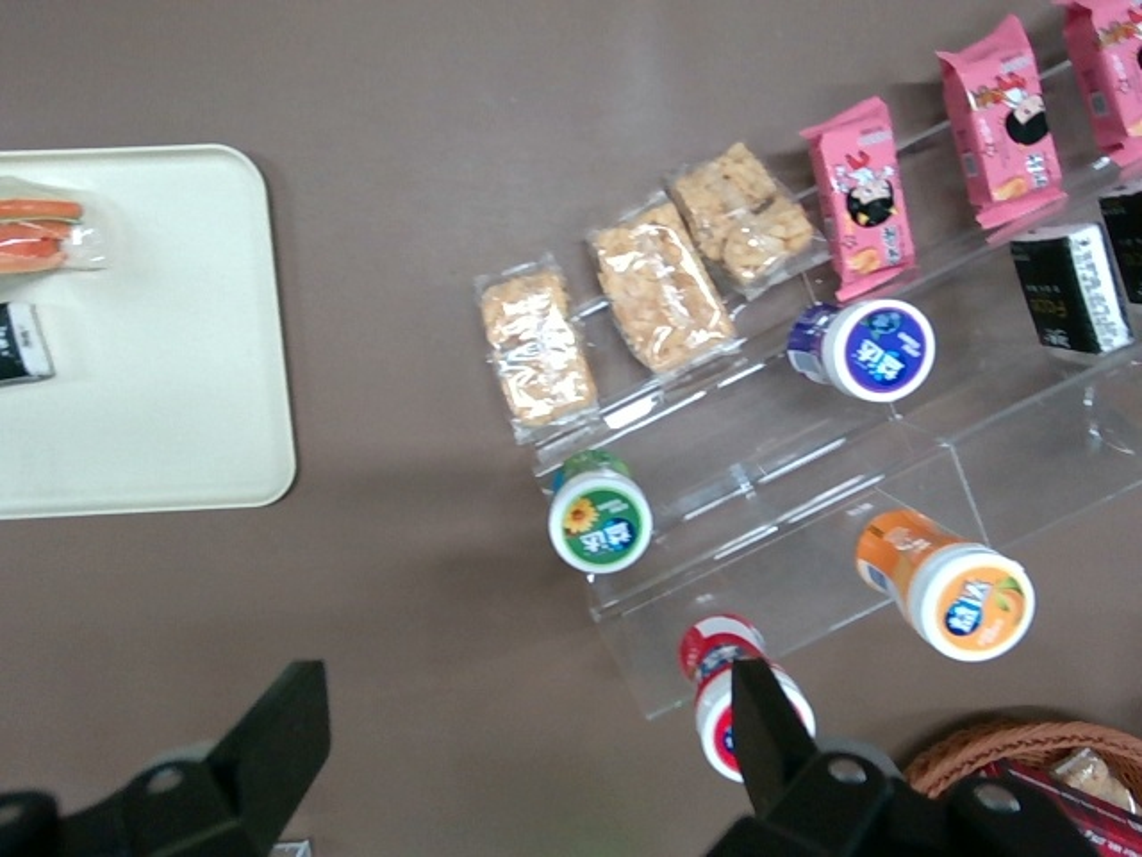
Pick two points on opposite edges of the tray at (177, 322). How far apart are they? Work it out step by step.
True size ≈ 27.2 cm
Opposite edges: (136, 146), (149, 510)
Size in the image = √((149 - 136)² + (510 - 146)²) = 364 px
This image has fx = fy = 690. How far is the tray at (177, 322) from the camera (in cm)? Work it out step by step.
Distance = focal length × true size / size in the image = 690 × 27.2 / 364 = 51.6 cm
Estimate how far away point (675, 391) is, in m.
0.529
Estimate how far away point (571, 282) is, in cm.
51.9
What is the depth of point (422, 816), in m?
0.584
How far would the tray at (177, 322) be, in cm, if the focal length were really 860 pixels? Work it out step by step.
Distance = focal length × true size / size in the image = 860 × 27.2 / 364 = 64.3 cm
